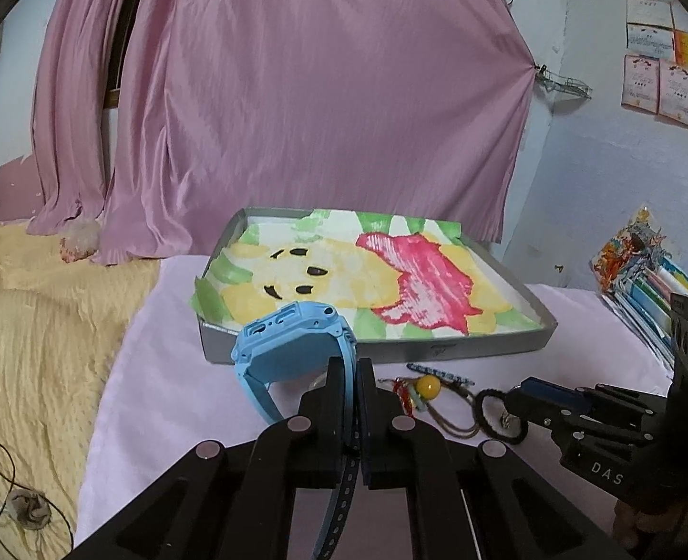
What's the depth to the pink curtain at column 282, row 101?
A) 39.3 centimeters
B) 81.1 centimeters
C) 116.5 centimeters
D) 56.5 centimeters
B) 81.1 centimeters
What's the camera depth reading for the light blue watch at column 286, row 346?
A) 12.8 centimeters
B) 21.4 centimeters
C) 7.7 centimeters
A) 12.8 centimeters
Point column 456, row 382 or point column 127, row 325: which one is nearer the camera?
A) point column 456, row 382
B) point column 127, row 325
A) point column 456, row 382
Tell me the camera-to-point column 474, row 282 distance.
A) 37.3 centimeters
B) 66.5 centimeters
A) 37.3 centimeters
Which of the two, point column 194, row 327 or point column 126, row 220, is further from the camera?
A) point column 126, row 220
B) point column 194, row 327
A) point column 126, row 220
